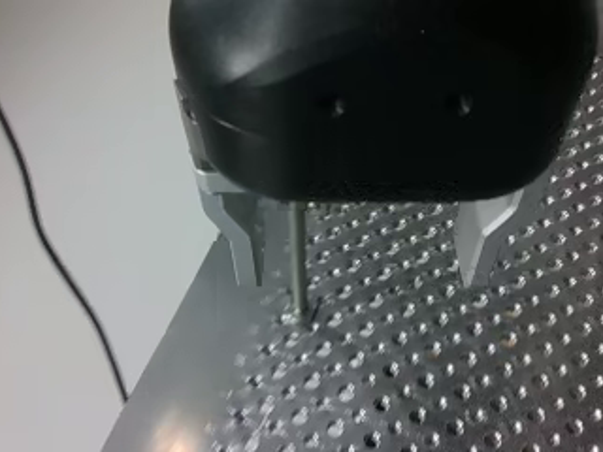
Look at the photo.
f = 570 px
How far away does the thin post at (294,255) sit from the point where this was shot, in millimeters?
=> 292 millimeters
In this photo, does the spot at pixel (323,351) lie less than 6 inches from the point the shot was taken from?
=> no
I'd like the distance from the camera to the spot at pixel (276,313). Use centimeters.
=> 34.4 centimeters
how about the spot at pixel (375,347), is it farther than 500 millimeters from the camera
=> no
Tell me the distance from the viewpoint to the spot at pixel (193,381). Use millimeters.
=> 320 millimeters
